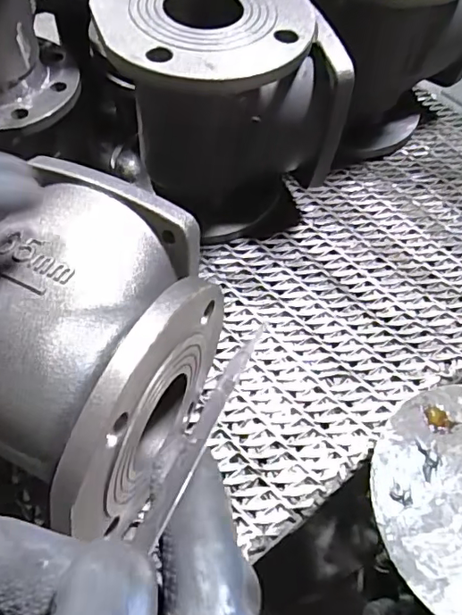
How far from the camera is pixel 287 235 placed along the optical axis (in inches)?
21.58

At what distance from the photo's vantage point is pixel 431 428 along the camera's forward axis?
15.47 inches

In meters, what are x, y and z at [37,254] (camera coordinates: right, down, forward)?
(-0.120, -0.033, 0.328)

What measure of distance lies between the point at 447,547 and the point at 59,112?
1.842 feet

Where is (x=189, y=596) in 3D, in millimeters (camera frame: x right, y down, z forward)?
(-11, 77, 146)

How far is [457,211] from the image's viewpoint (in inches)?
22.18

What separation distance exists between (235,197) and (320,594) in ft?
1.34

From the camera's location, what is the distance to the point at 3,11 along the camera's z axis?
51.7 cm

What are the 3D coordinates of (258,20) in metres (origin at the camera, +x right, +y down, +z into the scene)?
(0.022, -0.226, 0.404)

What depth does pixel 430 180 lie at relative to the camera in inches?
23.27

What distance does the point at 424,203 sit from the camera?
1.874 feet

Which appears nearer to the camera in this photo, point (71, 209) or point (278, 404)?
point (71, 209)

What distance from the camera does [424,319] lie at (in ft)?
1.63

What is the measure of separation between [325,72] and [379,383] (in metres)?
0.27

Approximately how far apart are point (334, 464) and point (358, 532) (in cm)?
20.2

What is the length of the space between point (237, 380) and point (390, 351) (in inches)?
5.53

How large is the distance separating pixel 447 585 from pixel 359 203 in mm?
367

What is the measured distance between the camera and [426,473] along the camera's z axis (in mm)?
375

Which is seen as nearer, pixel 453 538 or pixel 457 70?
pixel 453 538

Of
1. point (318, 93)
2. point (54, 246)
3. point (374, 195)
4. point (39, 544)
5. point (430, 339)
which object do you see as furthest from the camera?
point (374, 195)

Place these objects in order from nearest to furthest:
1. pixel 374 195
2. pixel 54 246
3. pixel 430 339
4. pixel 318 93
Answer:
1. pixel 54 246
2. pixel 318 93
3. pixel 430 339
4. pixel 374 195

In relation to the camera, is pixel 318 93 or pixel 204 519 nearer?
pixel 204 519

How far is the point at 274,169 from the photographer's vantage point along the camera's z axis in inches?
19.94
